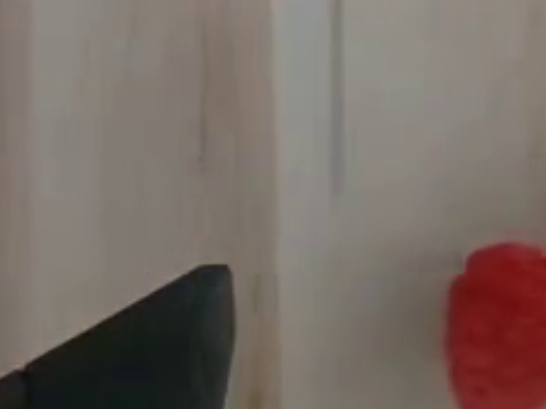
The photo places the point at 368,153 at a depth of 13 cm.
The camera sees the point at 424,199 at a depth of 13 cm.
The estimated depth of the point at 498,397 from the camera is 11 cm.
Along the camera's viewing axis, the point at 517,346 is 11 cm out.
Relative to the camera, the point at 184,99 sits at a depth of 14 cm.
